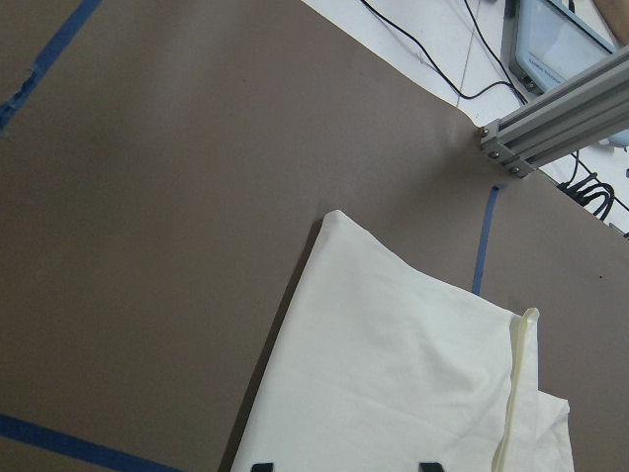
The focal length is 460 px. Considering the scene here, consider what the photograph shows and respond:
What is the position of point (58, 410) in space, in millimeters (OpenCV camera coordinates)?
(-143, 98, 256)

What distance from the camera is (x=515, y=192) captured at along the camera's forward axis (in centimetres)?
50.5

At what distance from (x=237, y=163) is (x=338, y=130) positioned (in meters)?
0.105

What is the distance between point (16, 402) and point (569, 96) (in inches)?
18.46

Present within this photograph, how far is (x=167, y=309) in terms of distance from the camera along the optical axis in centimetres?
29.9

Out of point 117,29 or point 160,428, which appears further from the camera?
point 117,29

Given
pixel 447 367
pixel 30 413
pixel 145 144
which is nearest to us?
pixel 30 413

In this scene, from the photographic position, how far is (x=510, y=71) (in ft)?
2.473

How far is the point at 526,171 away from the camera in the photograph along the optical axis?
50.0 centimetres

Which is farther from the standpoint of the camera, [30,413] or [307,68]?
[307,68]

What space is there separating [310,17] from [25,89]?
250mm

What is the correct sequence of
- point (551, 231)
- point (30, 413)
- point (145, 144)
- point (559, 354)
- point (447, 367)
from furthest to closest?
point (551, 231)
point (559, 354)
point (447, 367)
point (145, 144)
point (30, 413)

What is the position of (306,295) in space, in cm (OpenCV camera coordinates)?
(-0.6, 4.5, 34.8)

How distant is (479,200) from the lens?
18.64 inches

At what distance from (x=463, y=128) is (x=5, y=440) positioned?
464 mm

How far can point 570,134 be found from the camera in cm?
43.8

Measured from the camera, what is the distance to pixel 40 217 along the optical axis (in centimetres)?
27.8

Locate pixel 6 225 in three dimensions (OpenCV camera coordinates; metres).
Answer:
(-0.180, -0.006, 0.269)

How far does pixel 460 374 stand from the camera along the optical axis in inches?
15.81

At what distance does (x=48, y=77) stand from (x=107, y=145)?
0.187ft

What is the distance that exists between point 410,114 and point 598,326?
1.054 ft

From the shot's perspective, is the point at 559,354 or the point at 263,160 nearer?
the point at 263,160

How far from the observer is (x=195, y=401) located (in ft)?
0.958
